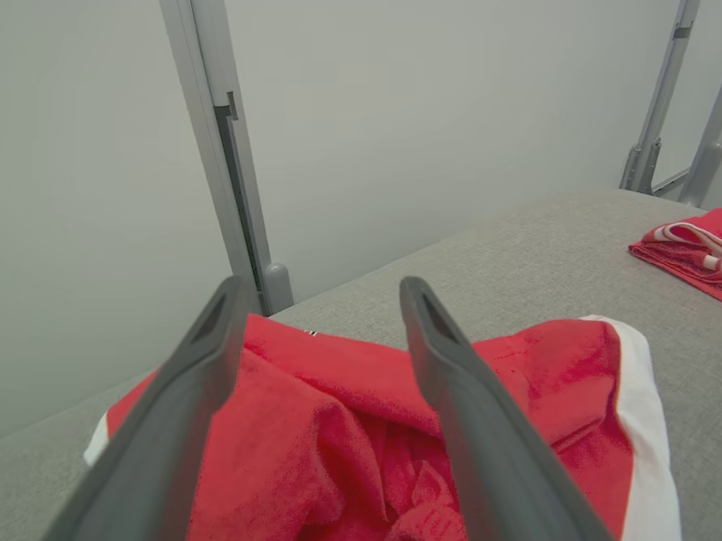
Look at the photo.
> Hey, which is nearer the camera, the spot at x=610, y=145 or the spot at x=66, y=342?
spot at x=66, y=342
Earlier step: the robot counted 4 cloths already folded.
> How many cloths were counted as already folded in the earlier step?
4 cloths
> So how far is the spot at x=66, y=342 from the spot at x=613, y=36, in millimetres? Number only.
1115
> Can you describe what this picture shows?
Two grey gripper fingers are over a crumpled red cloth with white edges on a grey surface, with pale panels and metal posts behind and another red cloth off to the right.
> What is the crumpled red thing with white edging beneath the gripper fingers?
It is a piece of red fabric, possibly a garment or a towel.
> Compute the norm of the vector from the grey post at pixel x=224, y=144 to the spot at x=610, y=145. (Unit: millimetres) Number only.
945
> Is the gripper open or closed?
It is open.
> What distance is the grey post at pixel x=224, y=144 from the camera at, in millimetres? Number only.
510
